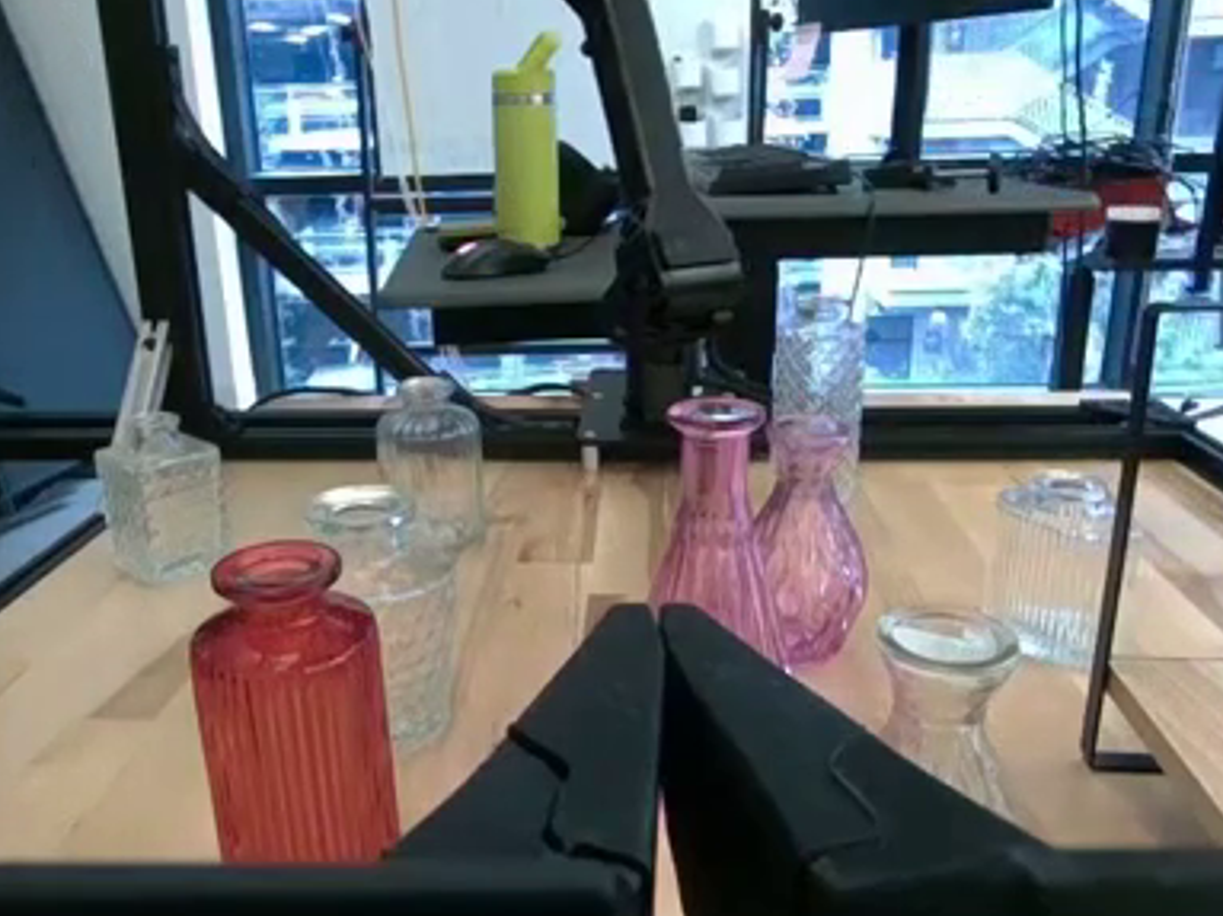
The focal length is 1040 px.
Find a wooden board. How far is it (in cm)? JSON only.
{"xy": [27, 758], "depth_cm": 42.8}
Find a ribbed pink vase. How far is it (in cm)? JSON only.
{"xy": [710, 576], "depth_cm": 38.3}
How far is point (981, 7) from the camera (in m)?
1.225
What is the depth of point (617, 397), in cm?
83.6
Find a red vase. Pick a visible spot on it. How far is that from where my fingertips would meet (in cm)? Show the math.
Where the fingertips would meet: pixel (667, 646), depth ≈ 10.9 cm
Red vase: pixel (282, 655), depth ≈ 27.4 cm
Ahead = object depth - fingertip depth = 27.4 - 10.9 = 16.5 cm
Right of the fingertips ≈ -8.6 cm
Down from the fingertips ≈ 3.1 cm
Total distance = √(ahead² + right² + down²) = √(16.5² + (-8.6)² + 3.1²) = 18.9 cm
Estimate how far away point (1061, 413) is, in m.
0.807
